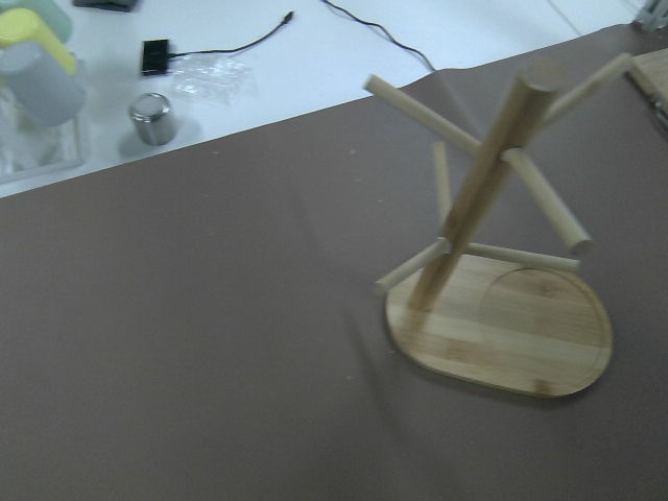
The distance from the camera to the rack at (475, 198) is 12.4 in.
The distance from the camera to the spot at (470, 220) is 13.2 in.
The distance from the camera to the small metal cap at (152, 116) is 26.5 in.
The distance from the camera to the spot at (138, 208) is 21.2 in.
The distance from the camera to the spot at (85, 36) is 32.1 in.
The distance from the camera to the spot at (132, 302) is 19.1 in.
